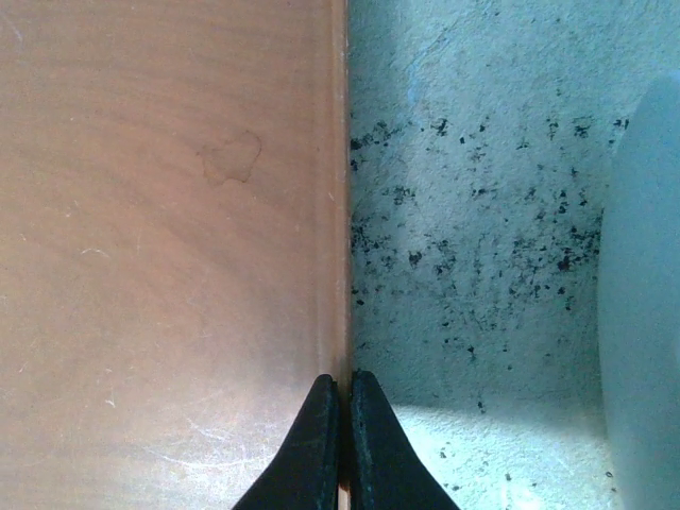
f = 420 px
how far away is pixel (516,33) from the camera in this shot
Answer: 8.3 centimetres
how far away is pixel (340,15) from the camera in this shot
Answer: 9.0 centimetres
how far away is pixel (44,223) from the camera in this shot
Answer: 10.9 centimetres
how far away is pixel (643,149) from the camera in this shot
Answer: 8.0 centimetres
how far away is pixel (135,18) from the camera in this shot
Answer: 9.7 centimetres
